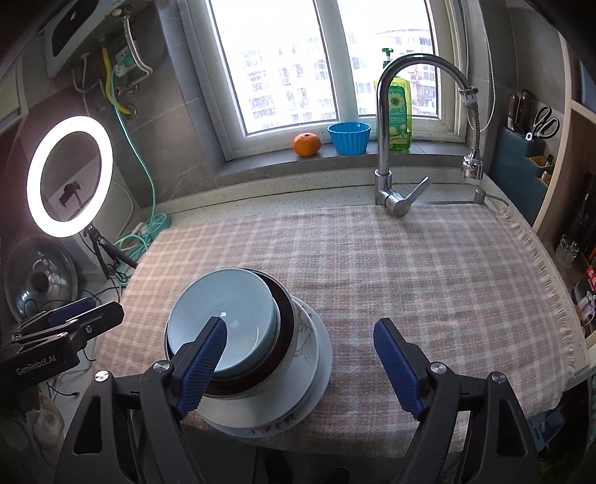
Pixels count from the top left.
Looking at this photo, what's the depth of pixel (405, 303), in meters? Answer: About 0.298 m.
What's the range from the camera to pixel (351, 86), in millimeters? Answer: 491 mm or so.
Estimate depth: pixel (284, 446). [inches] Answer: About 8.0 in from the camera.
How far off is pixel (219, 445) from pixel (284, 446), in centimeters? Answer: Roughly 8.5 cm.
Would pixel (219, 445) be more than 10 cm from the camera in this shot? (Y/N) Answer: Y
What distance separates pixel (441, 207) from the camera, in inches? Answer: It's roughly 16.6 in from the lens.
